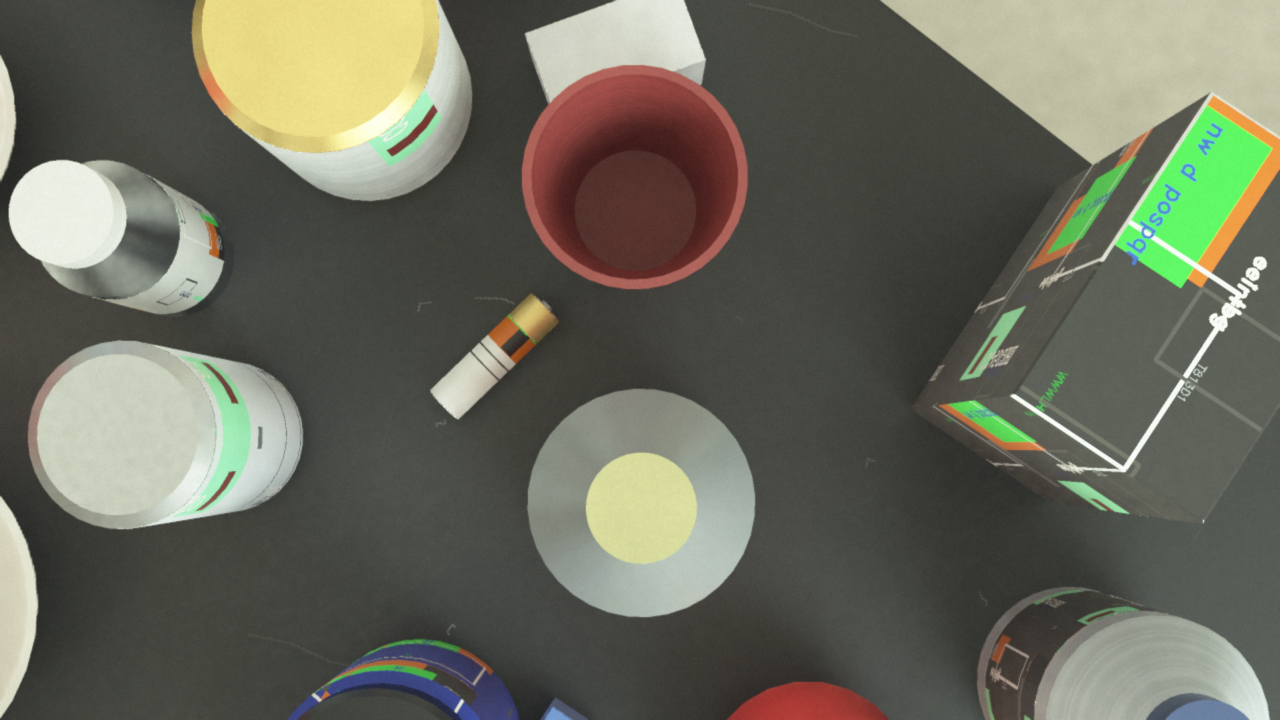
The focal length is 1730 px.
How far are the point at x=994, y=424 and the bottle located at x=122, y=236 from each other? 26.6 centimetres.
Is the bottle located at x=122, y=236 more than 100 centimetres from where the picture was taken? Return a boolean. False
Estimate depth: the can located at x=340, y=87. 51.1 centimetres.
Tell me how far it is between the point at x=634, y=550 and the battery located at x=494, y=356. 15.5 centimetres.
Which is at less depth: the battery located at x=494, y=356 or the box located at x=1132, y=326? The box.
